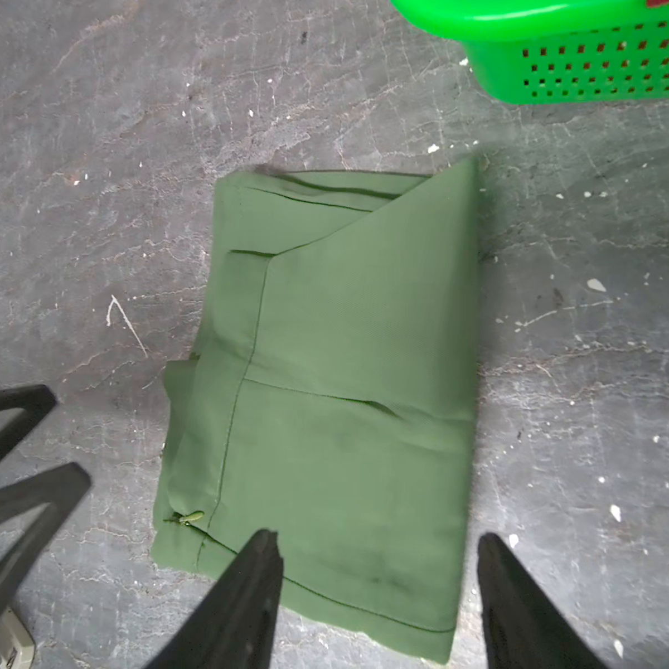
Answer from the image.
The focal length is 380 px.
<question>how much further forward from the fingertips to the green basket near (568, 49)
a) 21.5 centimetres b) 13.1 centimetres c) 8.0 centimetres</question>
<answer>b)</answer>
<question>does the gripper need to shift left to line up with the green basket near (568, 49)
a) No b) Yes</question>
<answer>a)</answer>
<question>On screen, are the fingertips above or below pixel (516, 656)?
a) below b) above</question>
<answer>b)</answer>
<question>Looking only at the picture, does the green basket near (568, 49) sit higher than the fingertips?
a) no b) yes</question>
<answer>b)</answer>
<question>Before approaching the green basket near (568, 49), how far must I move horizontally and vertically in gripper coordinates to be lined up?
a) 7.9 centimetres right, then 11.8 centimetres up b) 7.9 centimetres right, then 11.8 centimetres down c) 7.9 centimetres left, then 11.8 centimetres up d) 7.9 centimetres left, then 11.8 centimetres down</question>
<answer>a)</answer>
